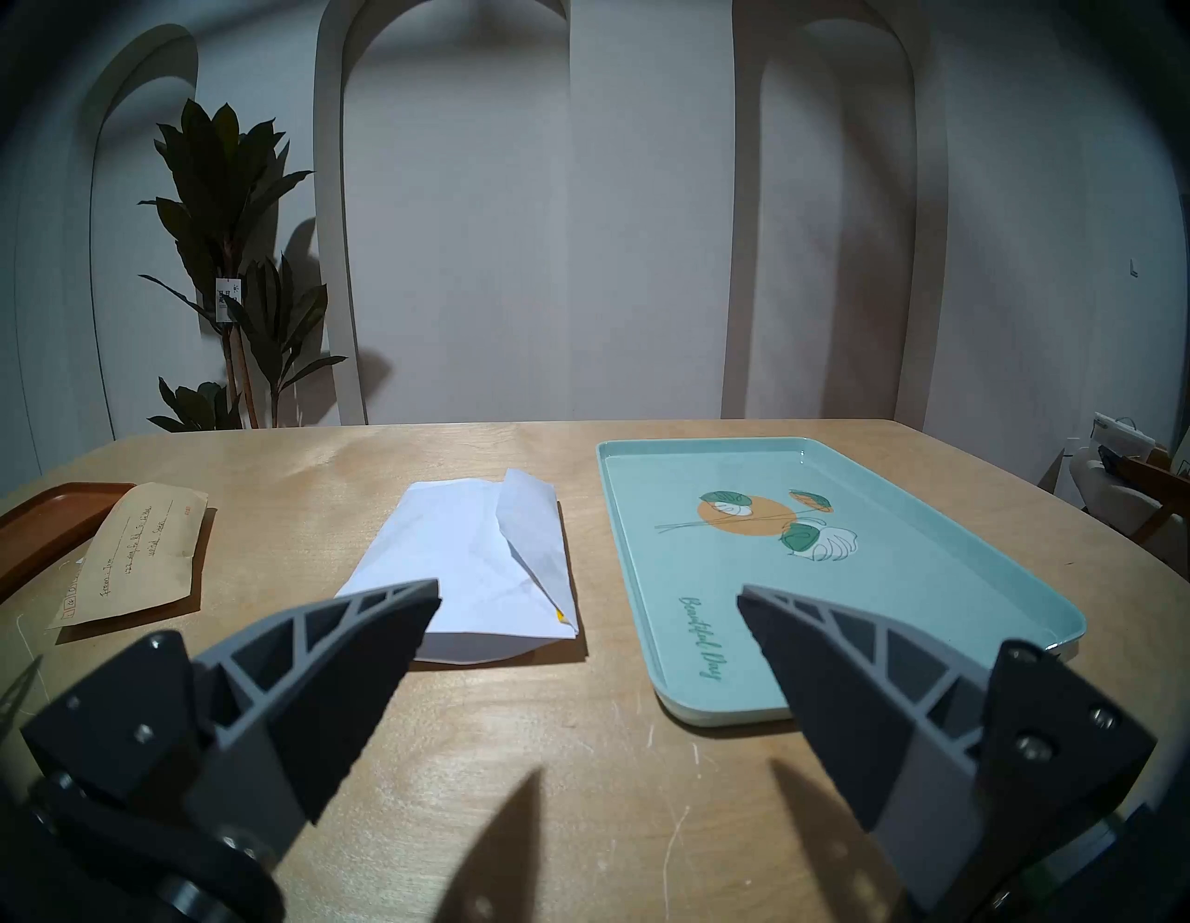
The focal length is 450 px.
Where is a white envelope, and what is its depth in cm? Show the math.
Pixel: (485, 536)
Opposite edges: (341, 589), (565, 554)
Span in pixels = sqrt((565 - 341)**2 + (589 - 554)**2) = 227 px
Actual span ~ 12.1 cm
Distance = focal length * actual span / span in pixels = 450 * 12.1 / 227 = 24.0 cm
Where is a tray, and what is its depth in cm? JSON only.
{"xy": [712, 517], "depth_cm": 33.6}
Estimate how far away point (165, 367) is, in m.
1.508
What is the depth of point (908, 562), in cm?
27.1
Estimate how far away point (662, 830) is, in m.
0.131
